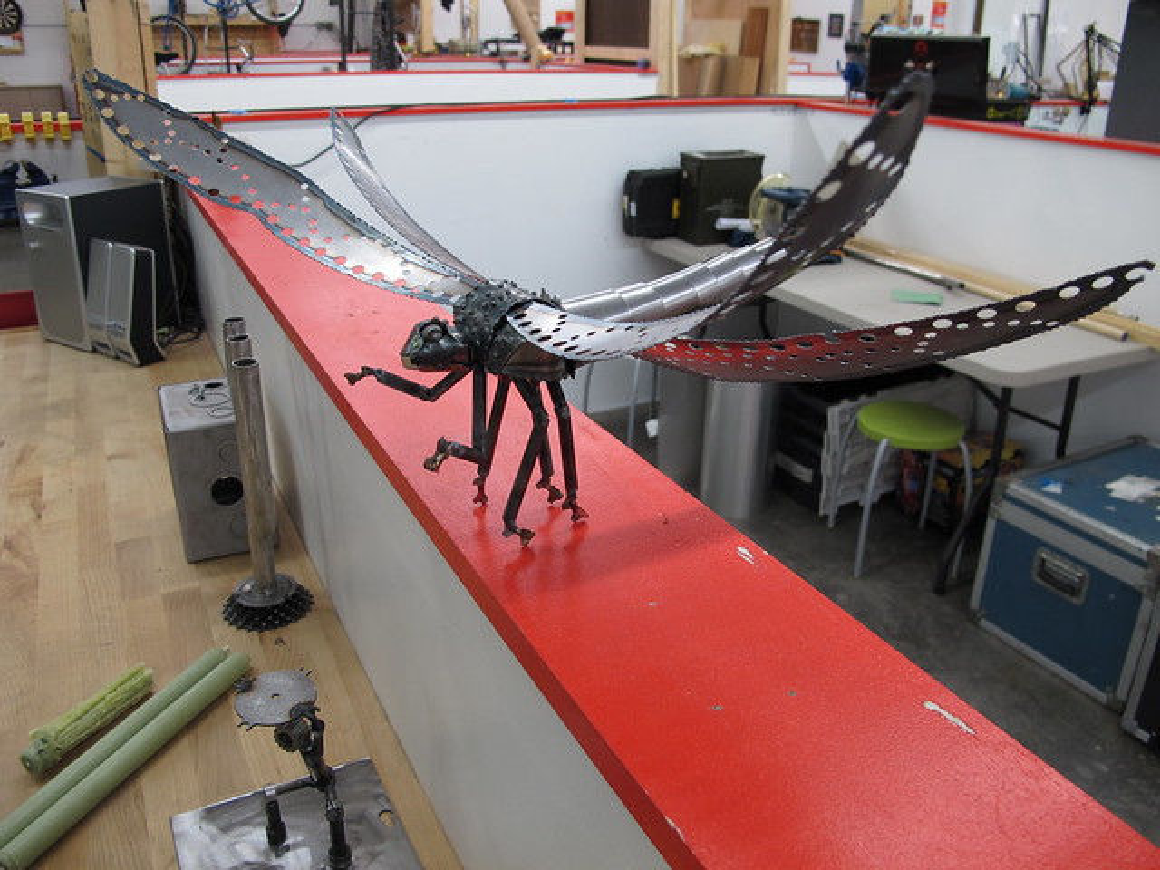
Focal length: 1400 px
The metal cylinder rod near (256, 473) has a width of 0.020 meters.
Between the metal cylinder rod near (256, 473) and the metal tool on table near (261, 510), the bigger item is the metal tool on table.
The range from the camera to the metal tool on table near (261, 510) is 1.029 meters.
